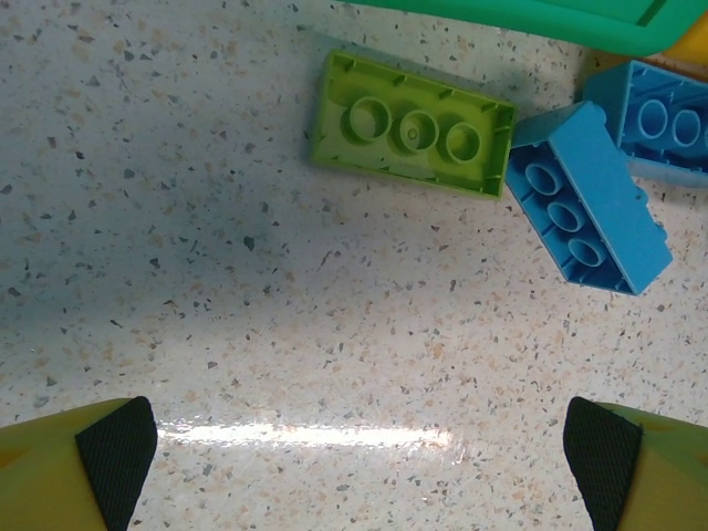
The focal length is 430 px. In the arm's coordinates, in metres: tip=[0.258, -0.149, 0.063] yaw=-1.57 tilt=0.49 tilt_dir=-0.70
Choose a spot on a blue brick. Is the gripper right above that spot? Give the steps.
Blue brick: pixel (569, 179)
Going straight down, the gripper lands at: (309, 352)
Gap right in the picture ≈ 0.073 m
Gap up in the picture ≈ 0.056 m
Picture right, in the arm's axes = (cos(yaw), sin(yaw)) = (cos(-1.57), sin(-1.57)) = (0.001, -1.000)
Picture up, in the arm's axes = (-sin(yaw), cos(yaw)) = (1.000, 0.001)
Move = gap right × picture right + gap up × picture up = 0.073 × (0.001, -1.000) + 0.056 × (1.000, 0.001) = (0.056, -0.073) m
Target = tip + move = (0.258, -0.149) + (0.056, -0.073) = (0.314, -0.222) m
Length of the move = √(0.056² + (-0.073)²) = 0.092 m
Lined up (within 0.02 m)? 0.092 ≥ 0.02, so no
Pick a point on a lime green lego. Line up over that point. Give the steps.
Lime green lego: pixel (394, 122)
Going straight down, the gripper lands at: (309, 352)
Gap right in the picture ≈ 0.026 m
Gap up in the picture ≈ 0.074 m
Picture right, in the arm's axes = (cos(yaw), sin(yaw)) = (cos(-1.57), sin(-1.57)) = (0.001, -1.000)
Picture up, in the arm's axes = (-sin(yaw), cos(yaw)) = (1.000, 0.001)
Move = gap right × picture right + gap up × picture up = 0.026 × (0.001, -1.000) + 0.074 × (1.000, 0.001) = (0.074, -0.026) m
Target = tip + move = (0.258, -0.149) + (0.074, -0.026) = (0.332, -0.175) m
Length of the move = √(0.074² + (-0.026)²) = 0.078 m
Already lined up (within 0.02 m)? 0.078 ≥ 0.02, so no
